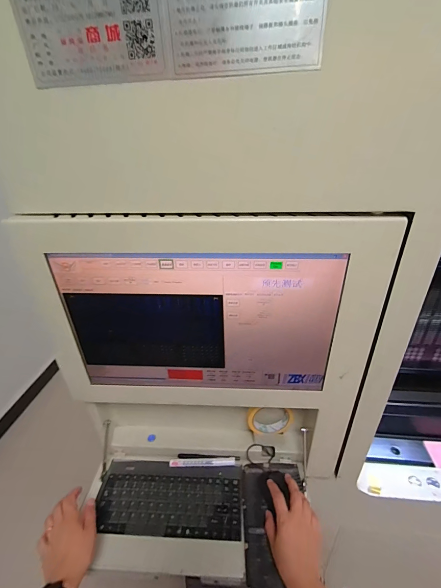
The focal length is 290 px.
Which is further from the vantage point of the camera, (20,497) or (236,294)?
(20,497)

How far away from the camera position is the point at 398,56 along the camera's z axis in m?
0.56

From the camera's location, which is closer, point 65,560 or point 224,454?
point 65,560

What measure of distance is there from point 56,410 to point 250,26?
1954 mm

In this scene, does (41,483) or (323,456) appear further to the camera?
(41,483)

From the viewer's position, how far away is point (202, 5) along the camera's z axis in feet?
0.87

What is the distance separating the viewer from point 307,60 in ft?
0.90

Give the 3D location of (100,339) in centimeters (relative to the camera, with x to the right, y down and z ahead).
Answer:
(-19.2, 7.3, 46.5)

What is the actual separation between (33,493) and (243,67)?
6.799 ft

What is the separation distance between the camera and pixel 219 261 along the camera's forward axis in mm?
387

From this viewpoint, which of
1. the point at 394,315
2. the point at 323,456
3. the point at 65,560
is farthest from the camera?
the point at 323,456

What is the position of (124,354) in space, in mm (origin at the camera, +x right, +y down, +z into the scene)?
(-159, 101, 483)

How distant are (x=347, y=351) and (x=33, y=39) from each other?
0.54 meters

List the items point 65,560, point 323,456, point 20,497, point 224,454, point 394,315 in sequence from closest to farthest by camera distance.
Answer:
point 394,315, point 65,560, point 323,456, point 224,454, point 20,497

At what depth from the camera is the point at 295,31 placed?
265 mm

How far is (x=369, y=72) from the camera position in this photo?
58.6 cm

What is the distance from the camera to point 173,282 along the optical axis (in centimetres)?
40.8

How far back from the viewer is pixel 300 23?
0.26 meters

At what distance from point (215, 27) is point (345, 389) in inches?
20.17

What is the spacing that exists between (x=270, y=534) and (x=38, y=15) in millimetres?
766

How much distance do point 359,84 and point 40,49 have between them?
600 millimetres

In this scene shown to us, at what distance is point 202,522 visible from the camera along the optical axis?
531 millimetres

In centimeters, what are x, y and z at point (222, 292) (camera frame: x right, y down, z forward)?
(0.3, -0.2, 40.9)
